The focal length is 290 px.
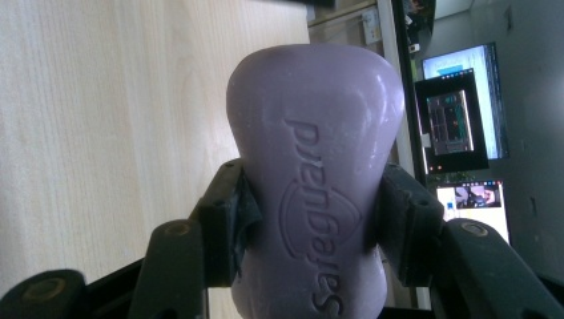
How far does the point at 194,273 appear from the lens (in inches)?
2.16

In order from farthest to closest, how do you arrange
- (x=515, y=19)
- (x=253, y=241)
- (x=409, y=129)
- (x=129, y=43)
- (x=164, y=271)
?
(x=515, y=19)
(x=409, y=129)
(x=129, y=43)
(x=253, y=241)
(x=164, y=271)

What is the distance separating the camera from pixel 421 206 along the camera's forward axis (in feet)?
0.227

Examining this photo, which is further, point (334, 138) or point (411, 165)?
point (411, 165)

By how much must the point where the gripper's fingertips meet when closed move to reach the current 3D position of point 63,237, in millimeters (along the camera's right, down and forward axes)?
(-123, 32, 38)

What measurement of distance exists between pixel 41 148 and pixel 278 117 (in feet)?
0.466

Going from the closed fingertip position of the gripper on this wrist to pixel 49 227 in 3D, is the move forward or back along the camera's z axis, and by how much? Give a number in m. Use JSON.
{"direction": "forward", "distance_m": 0.033}

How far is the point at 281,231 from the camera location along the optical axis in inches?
3.13

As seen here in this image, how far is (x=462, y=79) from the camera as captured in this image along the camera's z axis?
1829 mm

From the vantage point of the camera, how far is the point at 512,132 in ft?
11.357

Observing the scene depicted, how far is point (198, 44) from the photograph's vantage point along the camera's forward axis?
262 millimetres

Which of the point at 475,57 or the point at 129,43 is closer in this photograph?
the point at 129,43

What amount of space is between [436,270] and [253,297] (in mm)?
51

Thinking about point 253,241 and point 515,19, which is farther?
point 515,19

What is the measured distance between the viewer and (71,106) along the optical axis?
0.526 feet

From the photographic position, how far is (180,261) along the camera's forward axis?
58 millimetres

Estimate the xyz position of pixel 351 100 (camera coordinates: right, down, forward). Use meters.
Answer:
(0.017, -0.015, 0.071)

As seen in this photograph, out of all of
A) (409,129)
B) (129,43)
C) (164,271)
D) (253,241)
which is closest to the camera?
(164,271)

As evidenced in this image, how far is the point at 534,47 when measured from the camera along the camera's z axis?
326.6cm

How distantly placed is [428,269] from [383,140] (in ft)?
0.114

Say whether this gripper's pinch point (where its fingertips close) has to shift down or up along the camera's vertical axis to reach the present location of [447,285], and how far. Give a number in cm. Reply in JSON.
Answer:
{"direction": "down", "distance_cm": 2.0}

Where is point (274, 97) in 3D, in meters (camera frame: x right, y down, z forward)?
(-0.002, -0.016, 0.072)

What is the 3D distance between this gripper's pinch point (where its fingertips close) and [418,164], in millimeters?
1708

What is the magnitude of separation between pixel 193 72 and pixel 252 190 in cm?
20.2

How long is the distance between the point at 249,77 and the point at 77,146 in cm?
13.9

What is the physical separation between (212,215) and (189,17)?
0.789 ft

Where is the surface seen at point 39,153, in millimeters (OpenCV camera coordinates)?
(-122, -4, 145)
